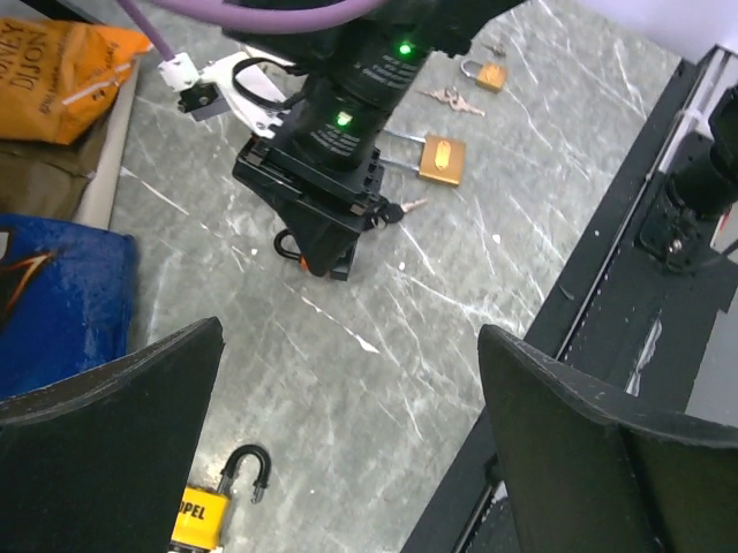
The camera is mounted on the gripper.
Left/right offset of the yellow padlock at (x=209, y=507) with respect to the end effector?
Answer: Left: 107 millimetres.
Left of the end effector or right of it, where's the black-headed key at (x=392, y=210)?
Answer: Right.
Quick check: fingertips to the black-headed key at (x=392, y=210), along the approach axis, how far?
Answer: 267 millimetres.
